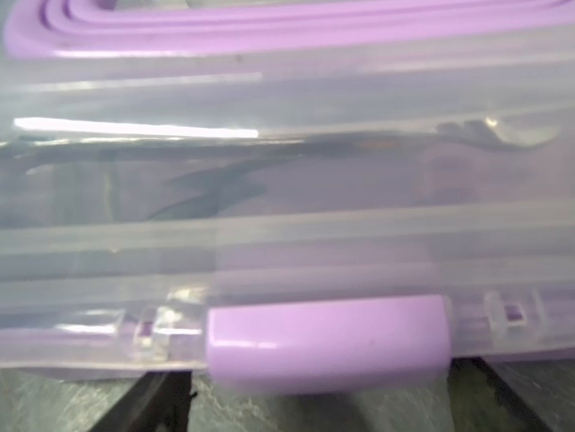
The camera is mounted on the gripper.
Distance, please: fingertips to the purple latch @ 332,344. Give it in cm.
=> ~3.4 cm
